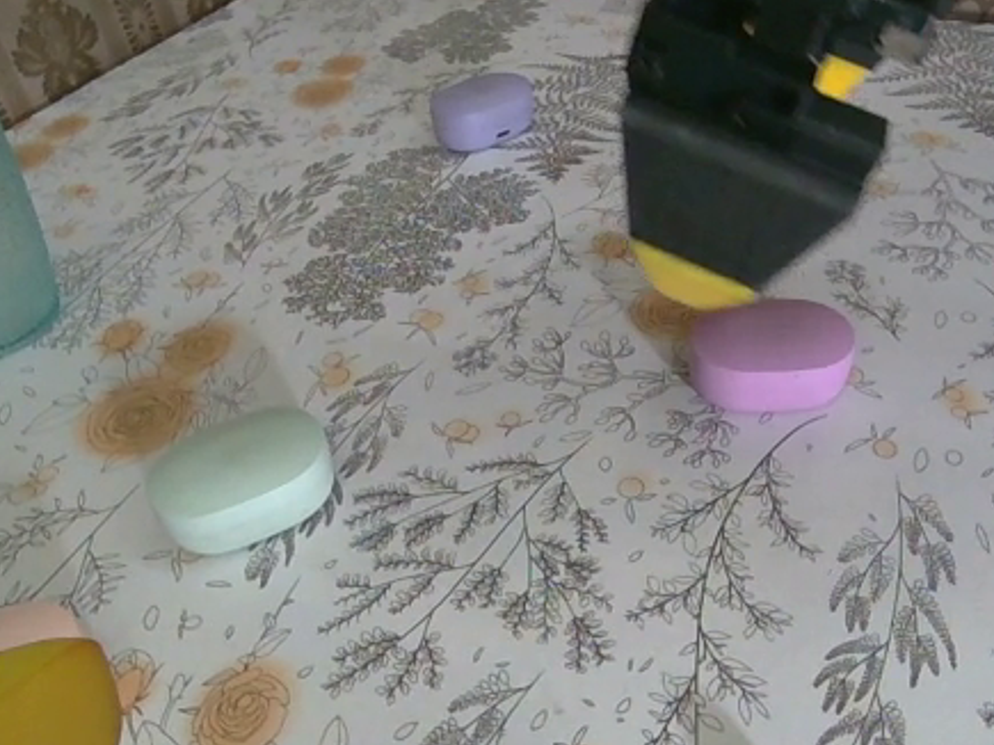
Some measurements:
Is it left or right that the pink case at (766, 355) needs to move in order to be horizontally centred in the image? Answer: left
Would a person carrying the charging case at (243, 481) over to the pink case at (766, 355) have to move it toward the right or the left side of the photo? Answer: right
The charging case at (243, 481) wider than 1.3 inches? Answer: yes
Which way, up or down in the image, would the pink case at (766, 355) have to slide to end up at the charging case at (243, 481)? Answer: down
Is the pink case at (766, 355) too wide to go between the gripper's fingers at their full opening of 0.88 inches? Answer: yes
